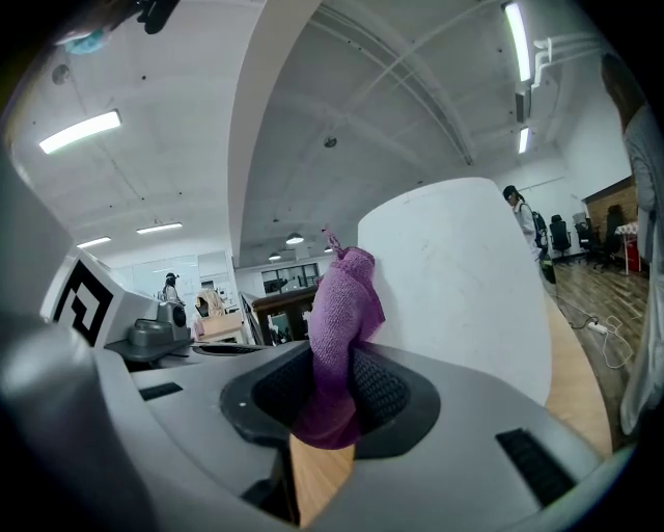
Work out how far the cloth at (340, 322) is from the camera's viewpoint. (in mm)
97
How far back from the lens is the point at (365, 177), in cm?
432.1
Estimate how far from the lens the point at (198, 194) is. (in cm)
327.1
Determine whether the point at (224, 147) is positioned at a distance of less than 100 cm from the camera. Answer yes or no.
No
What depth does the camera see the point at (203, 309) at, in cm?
230.1
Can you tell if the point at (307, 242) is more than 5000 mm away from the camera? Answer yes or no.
Yes
